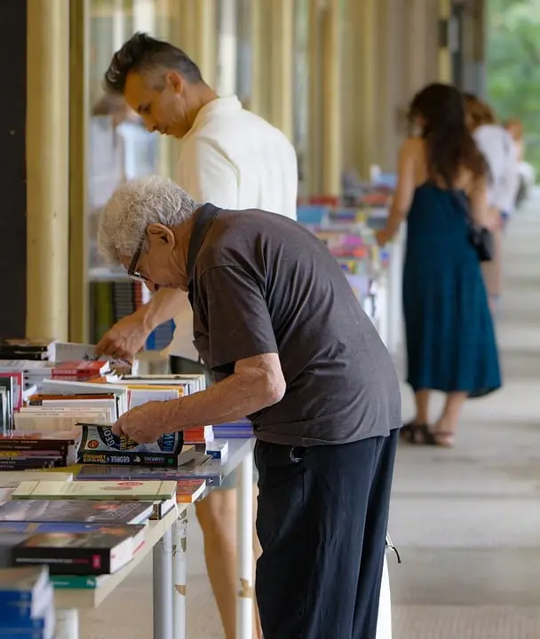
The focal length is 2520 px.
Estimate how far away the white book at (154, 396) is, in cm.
569.5
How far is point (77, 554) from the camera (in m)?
3.686
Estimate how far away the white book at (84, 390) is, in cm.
573.0
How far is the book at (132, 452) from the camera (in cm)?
512.9
